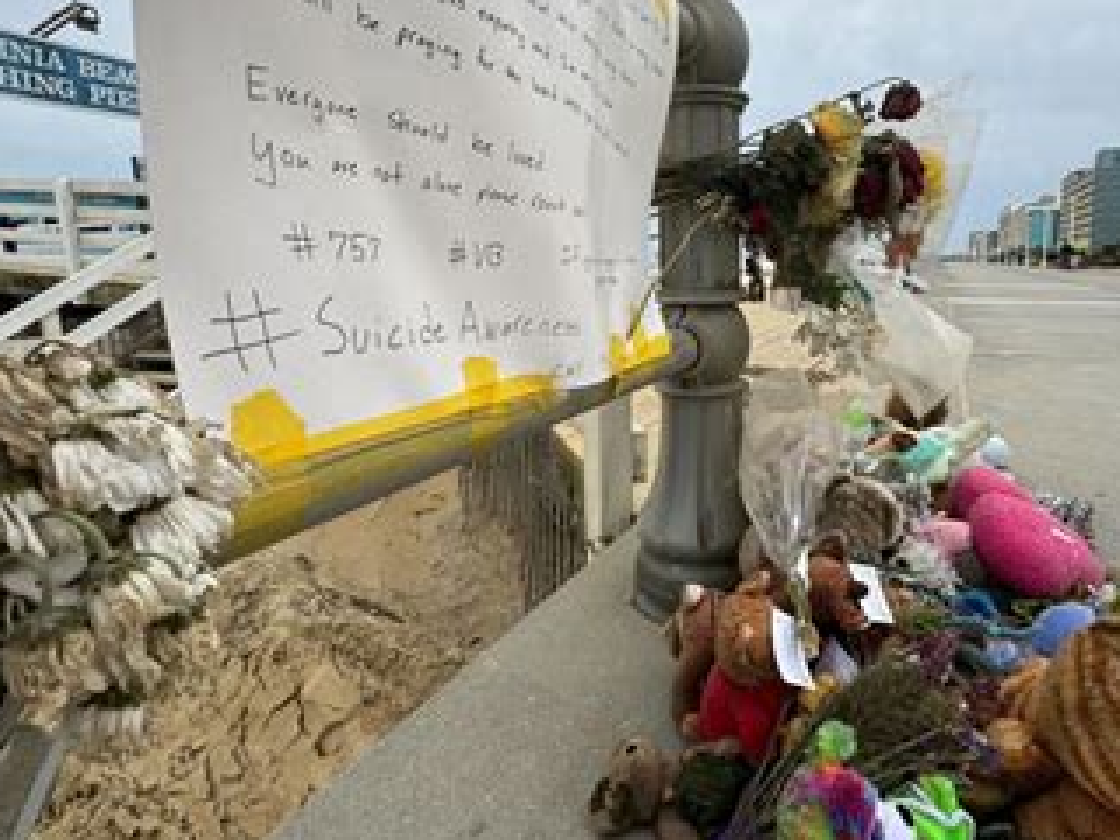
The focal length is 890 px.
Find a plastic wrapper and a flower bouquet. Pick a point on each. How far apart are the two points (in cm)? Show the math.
Plastic wrapper: pixel (789, 477), depth ≈ 112.7 cm
Flower bouquet: pixel (820, 187), depth ≈ 121.5 cm
Difference in the image plane ≈ 39.1 cm
Depth difference = 121.5 − 112.7 = 8.8 cm
Straight-line distance = √(difference in the image plane² + depth difference²) = √(39.1² + 8.8²) = 40.1 cm
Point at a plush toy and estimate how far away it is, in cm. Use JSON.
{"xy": [1107, 747], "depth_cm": 80.1}
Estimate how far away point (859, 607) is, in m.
1.030
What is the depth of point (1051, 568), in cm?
124.8
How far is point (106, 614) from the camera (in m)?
0.443
